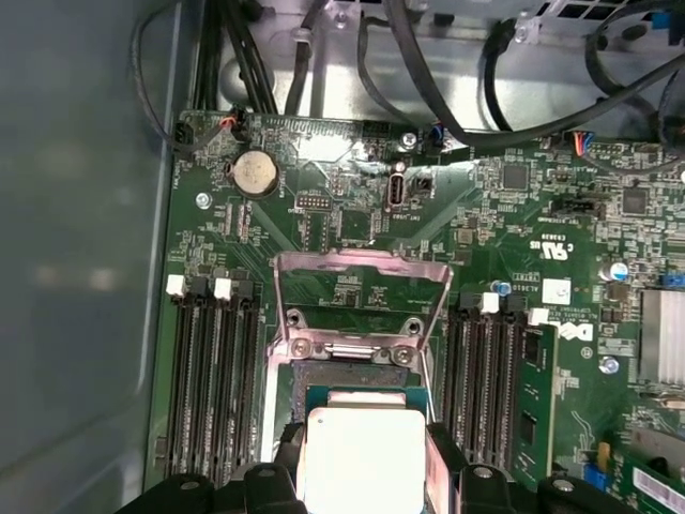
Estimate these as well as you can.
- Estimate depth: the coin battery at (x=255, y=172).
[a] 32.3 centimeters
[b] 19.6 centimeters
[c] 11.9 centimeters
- b
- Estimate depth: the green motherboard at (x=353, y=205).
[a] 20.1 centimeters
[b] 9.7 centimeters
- a
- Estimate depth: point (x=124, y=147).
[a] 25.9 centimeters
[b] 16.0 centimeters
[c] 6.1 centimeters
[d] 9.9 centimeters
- b
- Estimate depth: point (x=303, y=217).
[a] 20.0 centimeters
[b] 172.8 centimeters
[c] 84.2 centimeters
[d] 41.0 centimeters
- a
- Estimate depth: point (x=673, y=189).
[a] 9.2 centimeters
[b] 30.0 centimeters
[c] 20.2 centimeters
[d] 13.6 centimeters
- c
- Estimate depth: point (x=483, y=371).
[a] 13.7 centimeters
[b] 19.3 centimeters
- b
